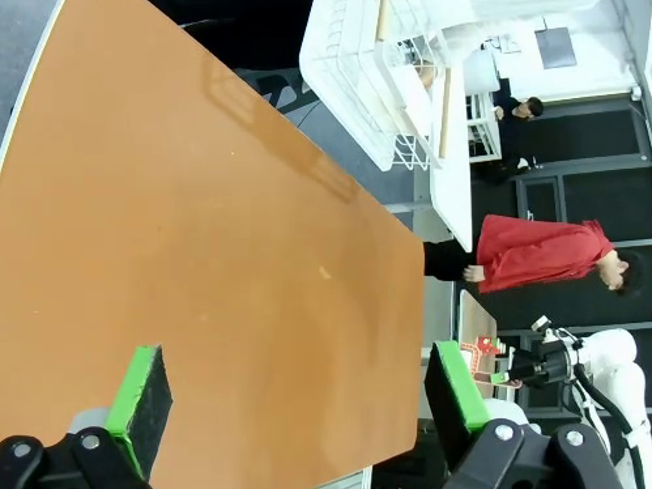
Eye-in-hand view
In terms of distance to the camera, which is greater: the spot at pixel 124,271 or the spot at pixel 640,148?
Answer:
spot at pixel 640,148
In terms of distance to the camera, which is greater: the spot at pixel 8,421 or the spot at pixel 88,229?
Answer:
spot at pixel 88,229
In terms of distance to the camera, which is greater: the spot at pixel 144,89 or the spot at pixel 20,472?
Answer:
spot at pixel 144,89
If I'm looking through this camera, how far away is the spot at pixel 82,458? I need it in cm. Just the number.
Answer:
9
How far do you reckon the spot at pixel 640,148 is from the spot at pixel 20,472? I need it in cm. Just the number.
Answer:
514
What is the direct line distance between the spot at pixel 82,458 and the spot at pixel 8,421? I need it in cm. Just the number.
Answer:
32
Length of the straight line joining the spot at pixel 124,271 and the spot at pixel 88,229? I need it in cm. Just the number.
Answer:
6
